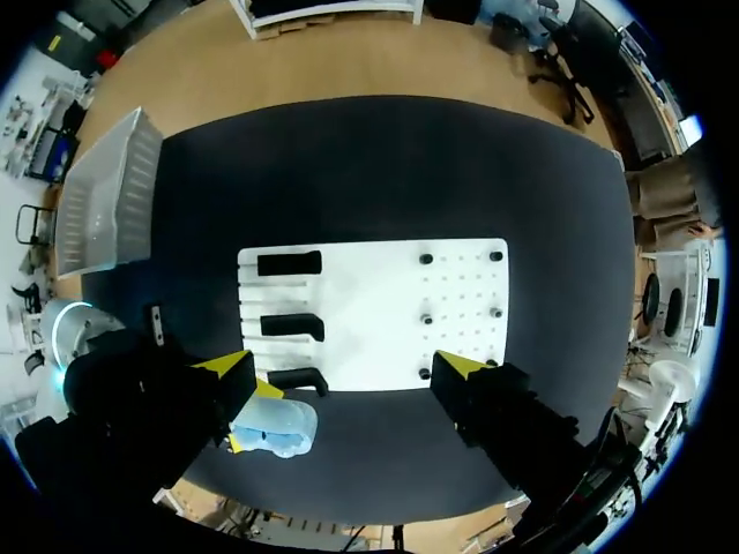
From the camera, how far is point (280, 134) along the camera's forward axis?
254mm

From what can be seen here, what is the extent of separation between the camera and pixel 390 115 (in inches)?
9.69

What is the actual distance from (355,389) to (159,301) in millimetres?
289

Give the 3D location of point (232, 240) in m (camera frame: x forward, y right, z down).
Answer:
(0.256, -0.139, -0.033)

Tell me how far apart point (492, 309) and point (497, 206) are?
0.117 meters

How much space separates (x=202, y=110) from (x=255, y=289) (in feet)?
4.971

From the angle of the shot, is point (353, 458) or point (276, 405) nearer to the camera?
point (276, 405)

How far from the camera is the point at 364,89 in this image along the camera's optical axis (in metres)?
0.983

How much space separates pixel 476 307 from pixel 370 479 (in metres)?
0.278

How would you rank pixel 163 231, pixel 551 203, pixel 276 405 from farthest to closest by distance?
pixel 163 231 → pixel 551 203 → pixel 276 405

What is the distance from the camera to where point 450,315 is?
236mm

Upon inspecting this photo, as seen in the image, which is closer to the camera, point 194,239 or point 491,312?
point 491,312

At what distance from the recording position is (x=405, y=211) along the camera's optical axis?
24.5 cm

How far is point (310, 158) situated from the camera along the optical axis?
251 mm

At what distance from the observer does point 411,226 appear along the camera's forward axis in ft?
0.802

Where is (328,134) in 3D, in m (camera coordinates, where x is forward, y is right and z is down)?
(0.250, -0.029, -0.156)

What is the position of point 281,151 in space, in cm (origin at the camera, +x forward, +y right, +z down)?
(25.4, -8.5, -13.8)

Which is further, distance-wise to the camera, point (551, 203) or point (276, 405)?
point (551, 203)

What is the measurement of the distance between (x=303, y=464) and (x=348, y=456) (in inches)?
2.70

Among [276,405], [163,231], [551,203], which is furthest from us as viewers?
[163,231]

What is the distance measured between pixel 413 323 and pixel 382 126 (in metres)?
0.222

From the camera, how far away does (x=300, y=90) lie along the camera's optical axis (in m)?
1.004

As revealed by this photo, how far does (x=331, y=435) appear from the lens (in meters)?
0.251
